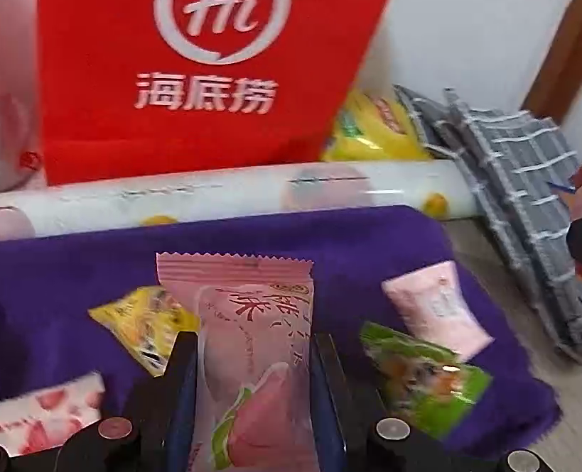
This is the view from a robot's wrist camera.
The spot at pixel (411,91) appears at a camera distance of 0.481 meters.
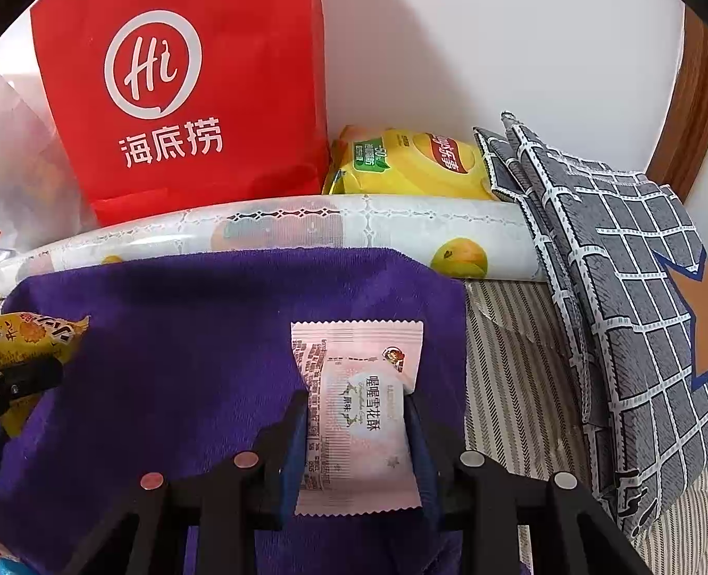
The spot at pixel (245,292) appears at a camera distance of 0.189 meters.
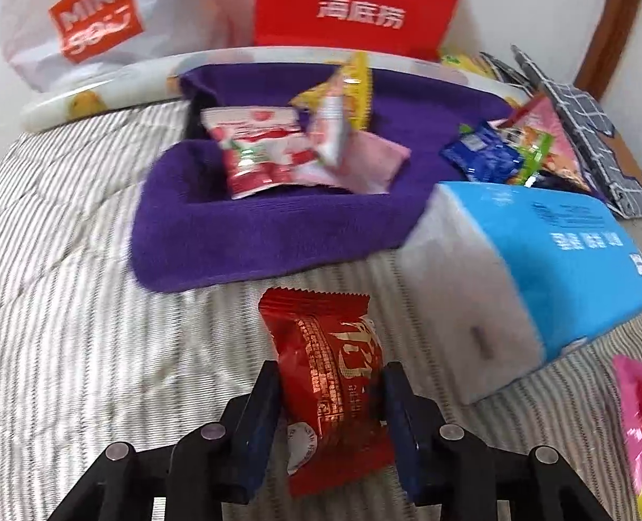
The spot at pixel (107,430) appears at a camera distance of 0.096 meters.
